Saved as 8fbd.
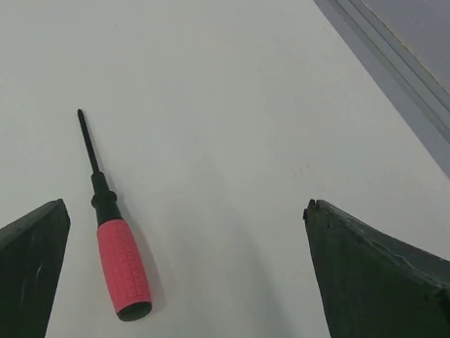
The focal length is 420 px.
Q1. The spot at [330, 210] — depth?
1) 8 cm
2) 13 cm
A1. 2

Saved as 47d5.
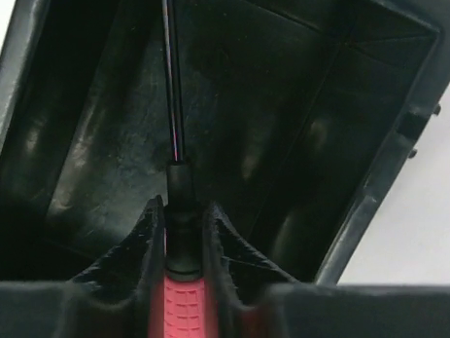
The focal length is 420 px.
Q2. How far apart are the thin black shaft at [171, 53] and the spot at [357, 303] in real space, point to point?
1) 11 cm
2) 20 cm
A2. 1

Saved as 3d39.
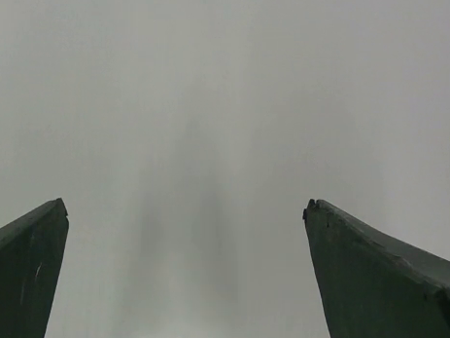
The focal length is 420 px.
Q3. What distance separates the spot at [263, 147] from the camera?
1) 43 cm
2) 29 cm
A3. 2

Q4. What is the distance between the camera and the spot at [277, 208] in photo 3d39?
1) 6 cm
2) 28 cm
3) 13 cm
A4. 2

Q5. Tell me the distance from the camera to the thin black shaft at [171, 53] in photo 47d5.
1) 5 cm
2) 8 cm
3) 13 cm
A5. 3

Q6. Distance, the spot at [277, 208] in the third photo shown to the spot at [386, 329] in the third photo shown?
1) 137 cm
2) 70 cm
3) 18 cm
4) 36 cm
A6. 3

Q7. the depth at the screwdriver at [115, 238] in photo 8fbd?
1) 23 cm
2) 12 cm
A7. 1

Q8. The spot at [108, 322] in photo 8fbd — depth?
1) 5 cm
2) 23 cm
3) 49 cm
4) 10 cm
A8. 2

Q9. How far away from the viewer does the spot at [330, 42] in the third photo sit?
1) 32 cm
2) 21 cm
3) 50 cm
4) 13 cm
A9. 1

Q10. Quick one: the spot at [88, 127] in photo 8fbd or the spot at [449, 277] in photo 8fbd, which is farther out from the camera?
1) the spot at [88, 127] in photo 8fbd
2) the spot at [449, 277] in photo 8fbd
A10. 1

